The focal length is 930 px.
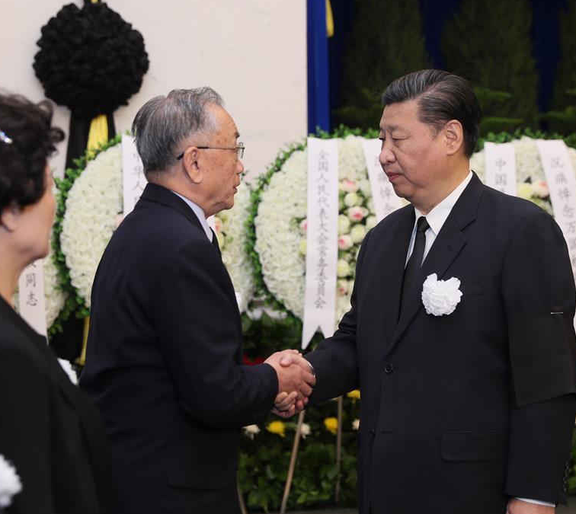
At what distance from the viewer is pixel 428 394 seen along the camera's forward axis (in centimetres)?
217

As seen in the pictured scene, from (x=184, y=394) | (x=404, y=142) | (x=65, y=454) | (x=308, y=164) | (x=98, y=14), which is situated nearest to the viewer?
(x=65, y=454)

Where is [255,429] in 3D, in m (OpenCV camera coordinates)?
(-0.15, 0.81, 4.33)

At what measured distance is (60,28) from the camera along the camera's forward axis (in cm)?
467

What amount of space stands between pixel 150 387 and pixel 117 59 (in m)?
2.98

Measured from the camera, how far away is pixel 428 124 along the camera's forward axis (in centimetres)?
237

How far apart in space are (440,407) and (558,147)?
2.26m

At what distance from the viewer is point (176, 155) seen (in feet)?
7.29

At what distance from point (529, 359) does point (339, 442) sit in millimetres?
2307

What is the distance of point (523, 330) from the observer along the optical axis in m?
2.09

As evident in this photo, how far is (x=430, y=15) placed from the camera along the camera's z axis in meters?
7.70

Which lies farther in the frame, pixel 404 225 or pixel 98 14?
pixel 98 14

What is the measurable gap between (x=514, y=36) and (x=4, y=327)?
21.1ft

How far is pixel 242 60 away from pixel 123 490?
3306 mm

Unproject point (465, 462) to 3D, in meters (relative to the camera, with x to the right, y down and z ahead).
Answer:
(0.41, 0.48, 2.13)

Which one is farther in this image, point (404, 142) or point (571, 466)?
point (571, 466)

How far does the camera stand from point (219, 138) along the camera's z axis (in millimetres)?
2264

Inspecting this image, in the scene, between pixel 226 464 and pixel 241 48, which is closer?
pixel 226 464

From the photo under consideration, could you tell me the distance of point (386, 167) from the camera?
243 centimetres

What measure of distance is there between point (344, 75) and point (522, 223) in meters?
5.15

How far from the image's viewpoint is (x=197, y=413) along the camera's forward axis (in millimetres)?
2027

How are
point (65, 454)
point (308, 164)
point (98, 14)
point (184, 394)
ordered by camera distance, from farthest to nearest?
point (98, 14), point (308, 164), point (184, 394), point (65, 454)

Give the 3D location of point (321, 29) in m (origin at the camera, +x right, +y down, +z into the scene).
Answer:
(0.19, -1.29, 5.27)
